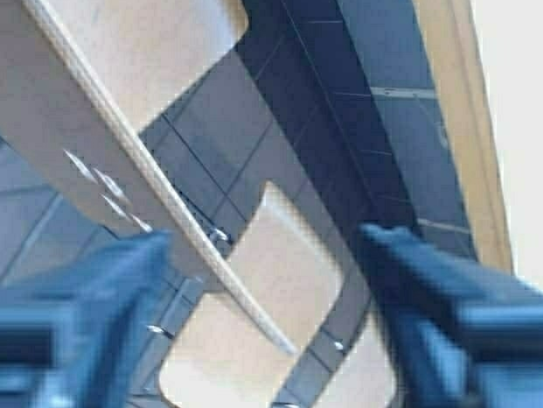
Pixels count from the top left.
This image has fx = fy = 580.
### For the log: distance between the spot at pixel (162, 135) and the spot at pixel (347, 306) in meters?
0.96

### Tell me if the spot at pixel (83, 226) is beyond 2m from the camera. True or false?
False

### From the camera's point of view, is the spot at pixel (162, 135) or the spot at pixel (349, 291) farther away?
spot at pixel (349, 291)

